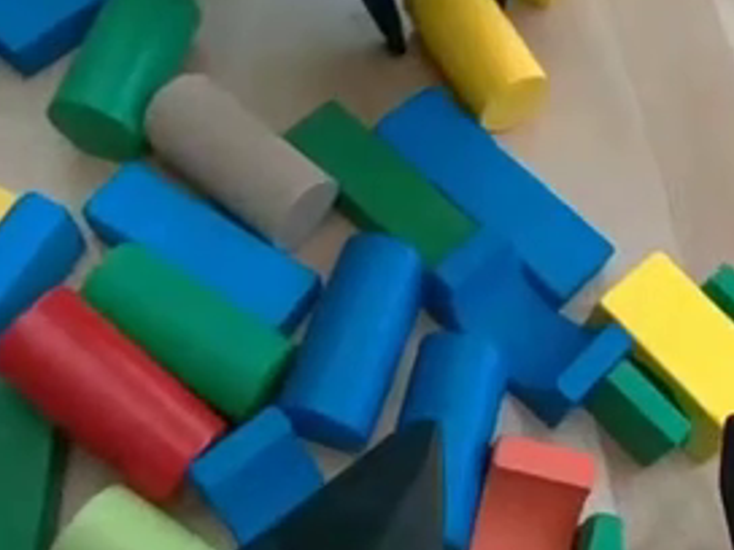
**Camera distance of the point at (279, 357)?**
26.2 cm.

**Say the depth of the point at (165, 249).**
28.8 cm.

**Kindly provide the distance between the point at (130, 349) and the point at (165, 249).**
4.3 cm.

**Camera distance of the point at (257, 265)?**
28.6 cm.

